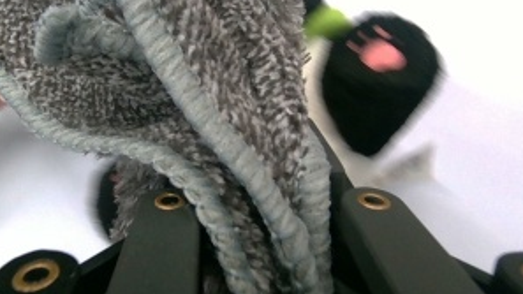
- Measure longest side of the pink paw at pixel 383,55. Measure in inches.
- 0.7 in
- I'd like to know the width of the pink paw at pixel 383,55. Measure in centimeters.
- 1.2 cm
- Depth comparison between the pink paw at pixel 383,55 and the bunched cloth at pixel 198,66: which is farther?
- the pink paw
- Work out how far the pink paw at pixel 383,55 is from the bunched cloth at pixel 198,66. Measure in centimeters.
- 11.6 cm
